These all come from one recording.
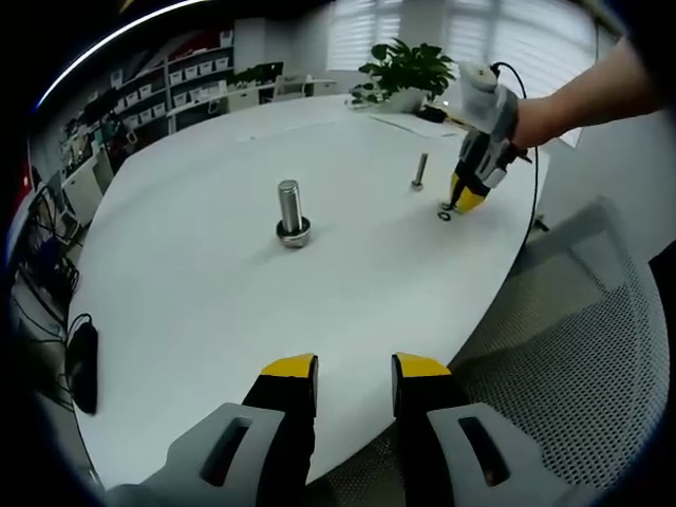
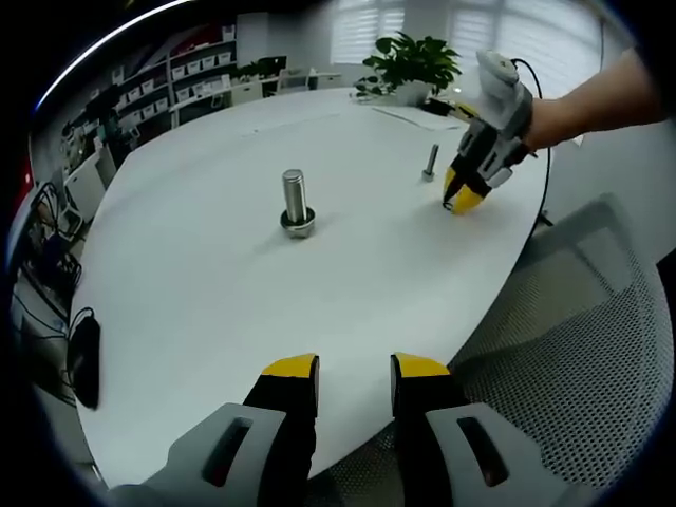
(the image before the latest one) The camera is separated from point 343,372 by 150 millimeters.
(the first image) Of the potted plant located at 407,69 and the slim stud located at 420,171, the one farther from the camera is the potted plant.
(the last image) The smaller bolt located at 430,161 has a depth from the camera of 298 millimeters.
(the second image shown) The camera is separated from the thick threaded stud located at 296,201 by 199 millimeters.
